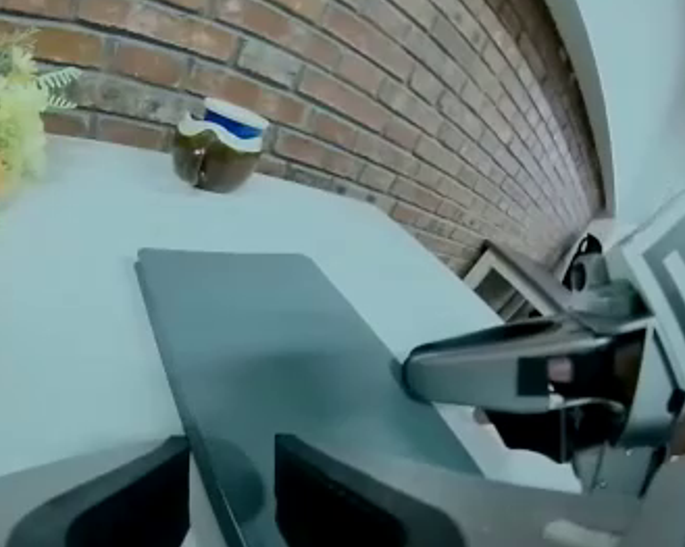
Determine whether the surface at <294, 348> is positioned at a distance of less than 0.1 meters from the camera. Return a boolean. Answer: False
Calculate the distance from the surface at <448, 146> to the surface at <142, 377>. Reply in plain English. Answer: Straight-line distance, the surface at <448, 146> to the surface at <142, 377>: 91.9 centimeters.
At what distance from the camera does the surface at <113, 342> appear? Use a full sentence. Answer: From the lens, the surface at <113, 342> is about 11.7 centimeters away.
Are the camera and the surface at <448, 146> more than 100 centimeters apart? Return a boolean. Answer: False
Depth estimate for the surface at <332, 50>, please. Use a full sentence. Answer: Measured from the camera, the surface at <332, 50> is 50.8 centimeters away.
